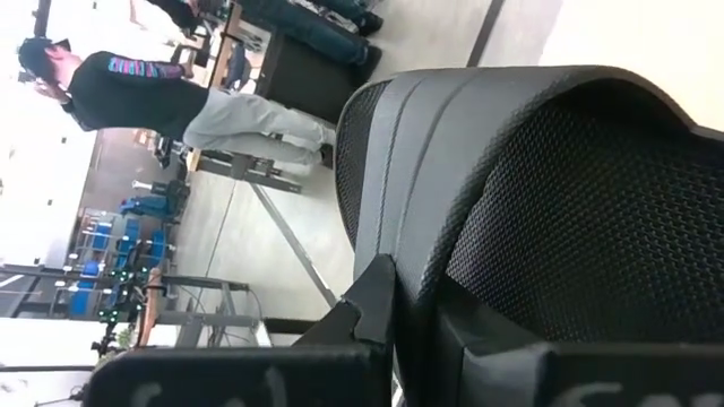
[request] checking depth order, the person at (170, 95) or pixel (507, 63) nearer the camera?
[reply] Should be pixel (507, 63).
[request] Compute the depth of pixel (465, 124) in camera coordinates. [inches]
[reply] I'd estimate 3.2 in.
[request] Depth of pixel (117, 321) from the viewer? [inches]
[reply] About 114.4 in from the camera.
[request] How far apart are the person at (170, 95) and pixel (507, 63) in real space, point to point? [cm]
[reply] My estimate is 158.2 cm.
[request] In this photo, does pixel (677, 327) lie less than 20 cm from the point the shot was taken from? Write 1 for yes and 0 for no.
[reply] 1
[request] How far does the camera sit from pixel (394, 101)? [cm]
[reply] I'd say 12.3 cm.
